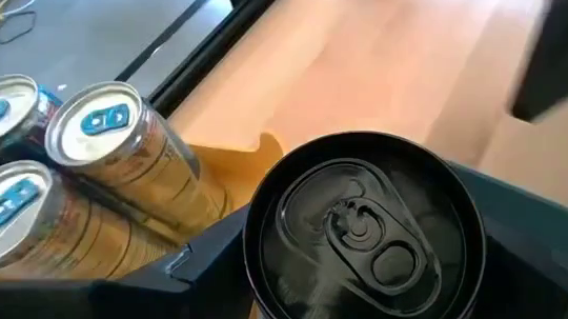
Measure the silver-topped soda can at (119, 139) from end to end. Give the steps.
Physical size ~ 12.7 cm
Endpoints: (62, 106), (227, 200)
Size in pixels = sqrt((227 - 62)**2 + (200 - 106)**2) = 190 px
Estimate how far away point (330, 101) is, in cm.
33.4
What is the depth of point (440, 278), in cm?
7.9
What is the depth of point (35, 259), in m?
0.15
